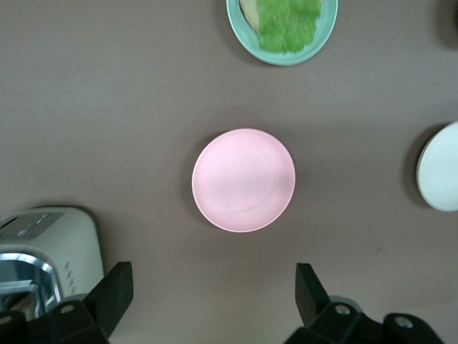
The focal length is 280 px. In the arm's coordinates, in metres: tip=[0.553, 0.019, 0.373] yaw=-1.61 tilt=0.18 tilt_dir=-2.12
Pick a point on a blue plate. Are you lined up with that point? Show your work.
Blue plate: at (247, 36)
Where the gripper would land: (195, 177)
Gap right in the image ≈ 0.098 m
Gap up in the image ≈ 0.241 m
Image right, in the arm's axes = (cos(yaw), sin(yaw)) = (cos(-1.61), sin(-1.61)) = (-0.039, -0.999)
Image up, in the arm's axes = (-sin(yaw), cos(yaw)) = (0.999, -0.039)
Move = gap right × image right + gap up × image up = 0.098 × (-0.039, -0.999) + 0.241 × (0.999, -0.039) = (0.237, -0.107) m
Target = tip + move = (0.553, 0.019) + (0.237, -0.107) = (0.790, -0.088) m
Length of the move = √(0.237² + (-0.107)²) = 0.260 m
Lined up (within 0.02 m)? 0.260 ≥ 0.02, so no
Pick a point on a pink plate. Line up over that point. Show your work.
Pink plate: at (244, 175)
Where the gripper would land: (195, 177)
Gap right in the image ≈ 0.094 m
Gap up in the image ≈ -0.006 m
Image right, in the arm's axes = (cos(yaw), sin(yaw)) = (cos(-1.61), sin(-1.61)) = (-0.039, -0.999)
Image up, in the arm's axes = (-sin(yaw), cos(yaw)) = (0.999, -0.039)
Move = gap right × image right + gap up × image up = 0.094 × (-0.039, -0.999) + (-0.006) × (0.999, -0.039) = (-0.010, -0.094) m
Target = tip + move = (0.553, 0.019) + (-0.010, -0.094) = (0.543, -0.075) m
Length of the move = √((-0.010)² + (-0.094)²) = 0.095 m
Lined up before moving (within 0.02 m)? 0.095 ≥ 0.02, so no
